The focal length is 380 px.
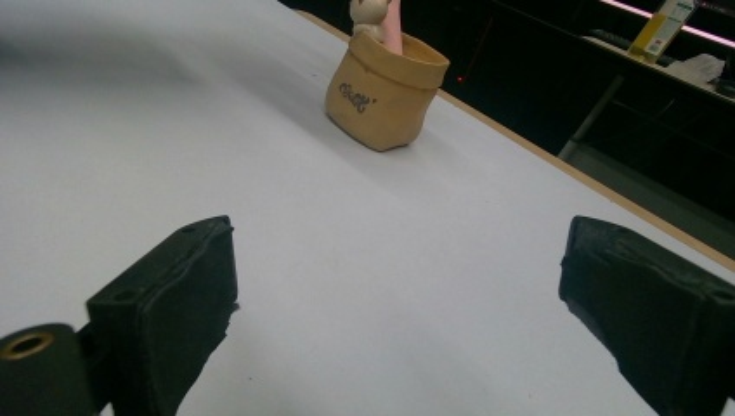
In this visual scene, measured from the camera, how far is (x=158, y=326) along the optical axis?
0.203ft

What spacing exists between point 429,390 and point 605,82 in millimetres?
1624

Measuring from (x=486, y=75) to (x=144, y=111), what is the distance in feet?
5.832

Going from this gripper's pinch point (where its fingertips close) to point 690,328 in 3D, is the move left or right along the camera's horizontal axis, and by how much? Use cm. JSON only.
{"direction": "right", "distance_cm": 4.3}

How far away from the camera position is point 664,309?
0.064 metres

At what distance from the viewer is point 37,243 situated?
0.152 m

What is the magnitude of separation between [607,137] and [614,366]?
1593 millimetres

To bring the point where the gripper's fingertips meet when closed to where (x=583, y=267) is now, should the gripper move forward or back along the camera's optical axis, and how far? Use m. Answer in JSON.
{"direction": "back", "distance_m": 0.031}

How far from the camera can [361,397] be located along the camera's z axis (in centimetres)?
14.4

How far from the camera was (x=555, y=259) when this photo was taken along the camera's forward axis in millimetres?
261

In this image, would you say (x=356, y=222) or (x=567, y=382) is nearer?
(x=567, y=382)

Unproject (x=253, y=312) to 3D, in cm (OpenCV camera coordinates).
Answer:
(-4.7, 4.4, 15.9)

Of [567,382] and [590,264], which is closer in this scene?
[590,264]

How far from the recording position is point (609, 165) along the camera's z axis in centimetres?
151.5

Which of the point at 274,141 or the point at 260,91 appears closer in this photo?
the point at 274,141

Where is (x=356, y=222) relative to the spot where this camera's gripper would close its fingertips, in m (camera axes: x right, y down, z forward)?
(-0.015, 0.002, 0.114)

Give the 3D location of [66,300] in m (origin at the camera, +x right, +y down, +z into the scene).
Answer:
(-0.111, 0.034, 0.138)

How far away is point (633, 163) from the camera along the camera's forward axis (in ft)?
4.881

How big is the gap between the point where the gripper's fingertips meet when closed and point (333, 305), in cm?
7.6

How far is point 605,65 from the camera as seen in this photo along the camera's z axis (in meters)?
0.954

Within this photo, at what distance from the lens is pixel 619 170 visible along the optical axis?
1499 mm

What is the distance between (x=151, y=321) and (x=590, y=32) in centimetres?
158.1

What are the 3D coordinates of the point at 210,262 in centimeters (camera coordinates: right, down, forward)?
(-3.3, 1.2, 7.9)

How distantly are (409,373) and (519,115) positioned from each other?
1.733 metres

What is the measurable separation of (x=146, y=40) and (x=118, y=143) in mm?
171

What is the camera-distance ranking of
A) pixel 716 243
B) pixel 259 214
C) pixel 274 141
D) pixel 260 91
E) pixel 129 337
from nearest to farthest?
pixel 129 337 → pixel 259 214 → pixel 274 141 → pixel 260 91 → pixel 716 243

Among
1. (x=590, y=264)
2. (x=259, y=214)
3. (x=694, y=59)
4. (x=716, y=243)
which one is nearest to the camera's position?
(x=590, y=264)
